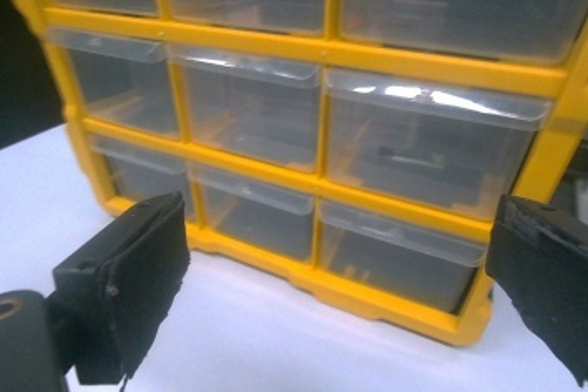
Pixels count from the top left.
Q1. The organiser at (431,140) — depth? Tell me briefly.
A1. About 21.1 cm.

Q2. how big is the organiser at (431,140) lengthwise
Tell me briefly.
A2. Roughly 11.3 cm.

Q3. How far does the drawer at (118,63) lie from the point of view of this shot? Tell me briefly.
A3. Close to 29.1 cm.

